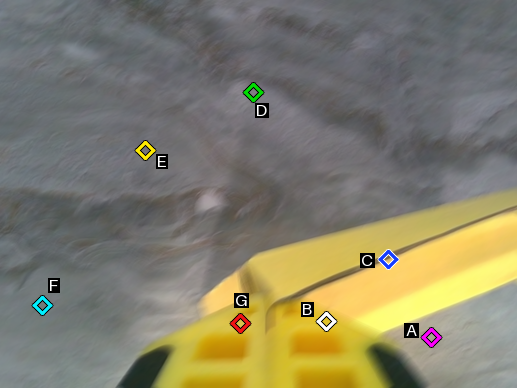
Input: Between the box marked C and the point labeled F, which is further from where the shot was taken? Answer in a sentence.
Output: The point labeled F, it's more distant.
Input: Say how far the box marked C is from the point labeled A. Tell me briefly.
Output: ~19.7 centimetres
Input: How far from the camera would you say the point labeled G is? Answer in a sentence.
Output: The point labeled G sits about 7.3 centimetres away.
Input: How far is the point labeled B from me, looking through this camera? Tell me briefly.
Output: About 7.2 centimetres from the camera.
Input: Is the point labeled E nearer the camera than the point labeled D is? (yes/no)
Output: yes
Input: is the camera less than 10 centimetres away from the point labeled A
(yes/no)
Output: no
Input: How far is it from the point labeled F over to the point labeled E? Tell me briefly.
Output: roughly 12.8 centimetres
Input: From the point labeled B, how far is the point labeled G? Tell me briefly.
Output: Roughly 2.0 centimetres.
